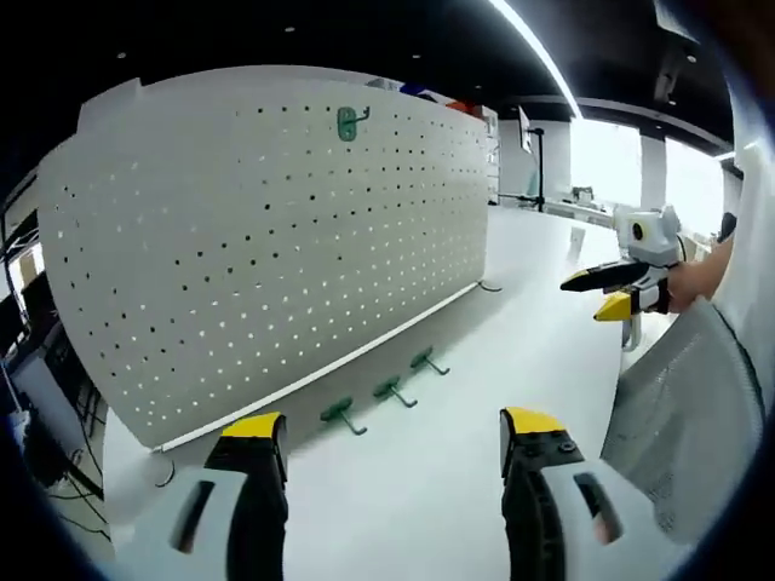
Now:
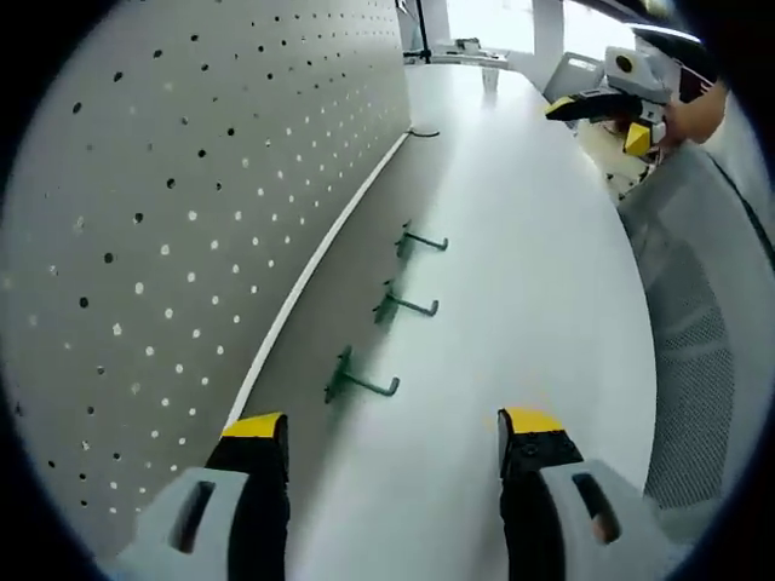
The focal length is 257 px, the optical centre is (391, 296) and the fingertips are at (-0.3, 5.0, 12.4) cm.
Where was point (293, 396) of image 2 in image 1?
[293, 411]
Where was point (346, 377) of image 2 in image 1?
[341, 415]
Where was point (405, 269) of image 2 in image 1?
[411, 376]
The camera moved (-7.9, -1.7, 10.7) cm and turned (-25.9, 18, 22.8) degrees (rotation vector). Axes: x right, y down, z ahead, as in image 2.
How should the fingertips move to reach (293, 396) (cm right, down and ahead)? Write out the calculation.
Match in image 1: (293, 411)
Lens distortion: too large to triangulate
Depth ≈ 17.6 cm
Right of the camera ≈ -7.5 cm
Down from the camera ≈ 7.7 cm
Offset = (right, down, depth) − fingertips = (-7.5, 7.7, 17.6) − (-0.3, 5.0, 12.4) = (-7.2, 2.7, 5.2) cm
Between the fingers? no
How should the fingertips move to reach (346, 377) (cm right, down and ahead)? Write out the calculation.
Match in image 1: (341, 415)
Lens distortion: small
Corrected for the turn = (341, 415) rotated by (25.9, -18, -22.8) degrees = (290, 323)
Disparity in x = 290 − 346 = -56 px
Pixels from centre = 290 − 391 = -101 px
Depth = (focal length × move right − pixels from centre × move ahead) ÷ disparity = (257 × (-7.9) − (-101) × 10.7) ÷ (-56) = (-2030.3 − (-1080.7)) ÷ (-56) = -949.6 ÷ (-56) = 17.0 cm
Right of the camera ≈ -3.1 cm
Down from the camera ≈ 5.6 cm
Offset = (right, down, depth) − fingertips = (-3.1, 5.6, 17.0) − (-0.3, 5.0, 12.4) = (-2.8, 0.6, 4.6) cm
Between the fingers? no
